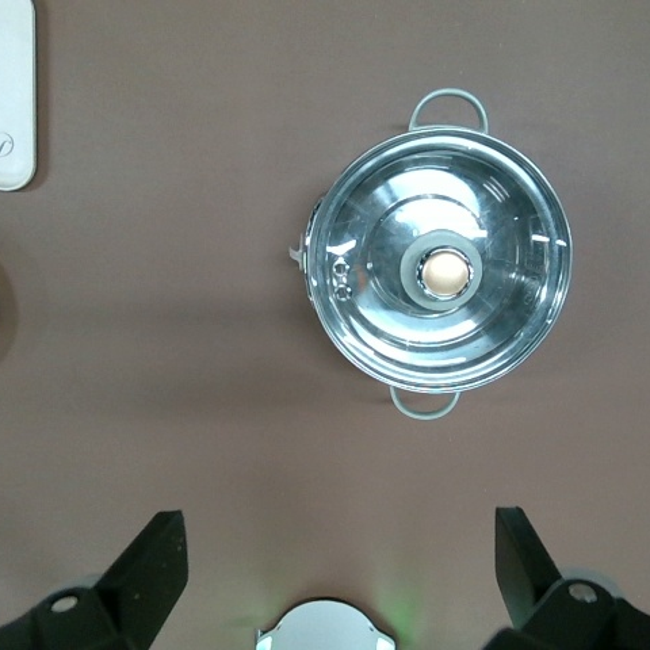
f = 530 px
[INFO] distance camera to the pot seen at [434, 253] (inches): 17.0
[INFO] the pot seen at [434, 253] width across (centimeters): 24.1
